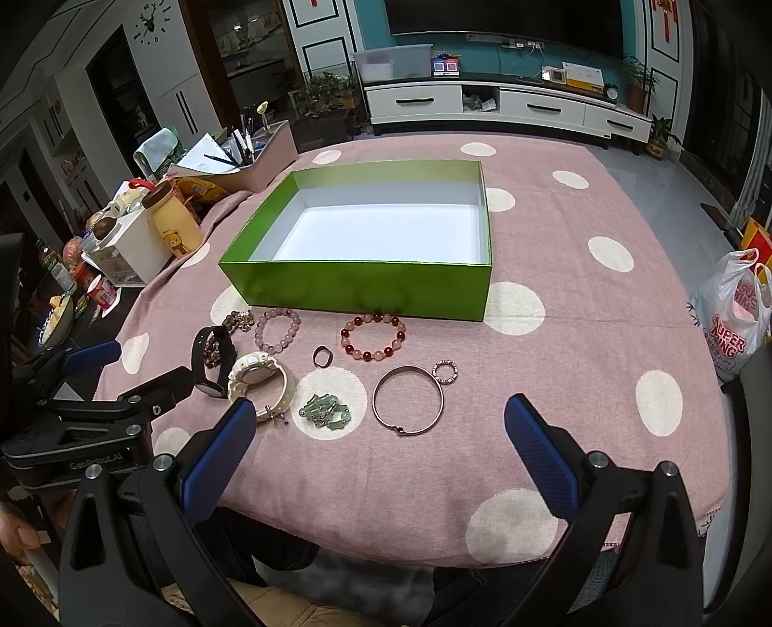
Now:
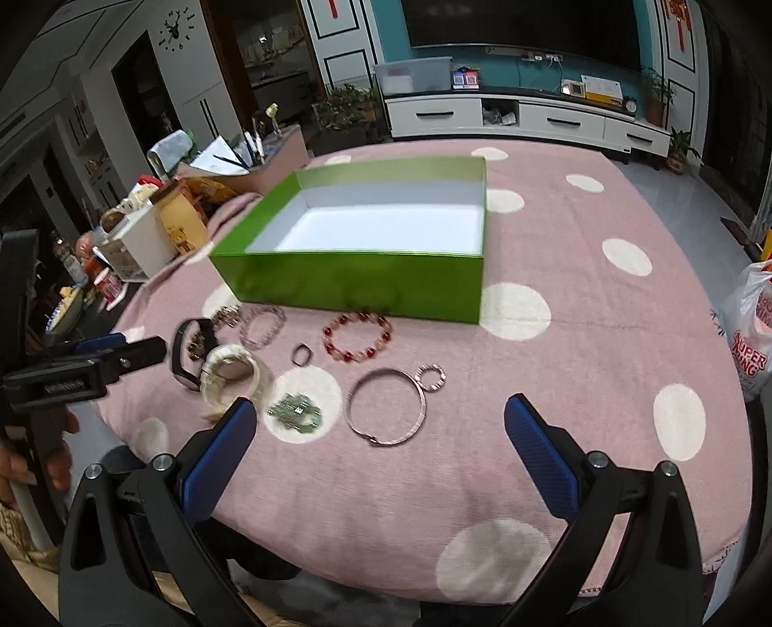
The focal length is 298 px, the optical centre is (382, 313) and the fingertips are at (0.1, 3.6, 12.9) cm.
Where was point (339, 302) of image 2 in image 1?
[351, 304]
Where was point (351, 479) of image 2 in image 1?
[384, 467]
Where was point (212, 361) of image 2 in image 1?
[238, 369]
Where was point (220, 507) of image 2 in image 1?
[261, 507]
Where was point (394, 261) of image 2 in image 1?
[403, 268]
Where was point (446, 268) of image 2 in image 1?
[452, 274]
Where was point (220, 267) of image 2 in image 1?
[229, 274]
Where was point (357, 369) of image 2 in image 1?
[377, 367]
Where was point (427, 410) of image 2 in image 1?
[444, 401]
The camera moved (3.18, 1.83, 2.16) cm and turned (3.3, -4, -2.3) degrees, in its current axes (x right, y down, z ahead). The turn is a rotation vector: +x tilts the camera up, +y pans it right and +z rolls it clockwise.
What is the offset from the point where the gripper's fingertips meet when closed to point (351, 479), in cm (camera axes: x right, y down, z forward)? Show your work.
Same point in image 1: (384, 467)
Lens distortion: too large to triangulate
Depth ~ 17.9 cm
Right of the camera ~ -2.1 cm
Down from the camera ~ 11.3 cm
Offset = (right, down, depth) - fingertips = (-2.1, 11.3, 17.9) - (0.1, 3.6, 12.9) = (-2.2, 7.7, 5.0) cm
Between the fingers? no
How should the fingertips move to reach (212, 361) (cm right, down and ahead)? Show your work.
Same point in image 1: (238, 369)
Lens distortion: too large to triangulate
Depth ~ 22.4 cm
Right of the camera ~ -14.6 cm
Down from the camera ~ 4.2 cm
Offset = (right, down, depth) - fingertips = (-14.6, 4.2, 22.4) - (0.1, 3.6, 12.9) = (-14.7, 0.6, 9.5) cm
Between the fingers? no
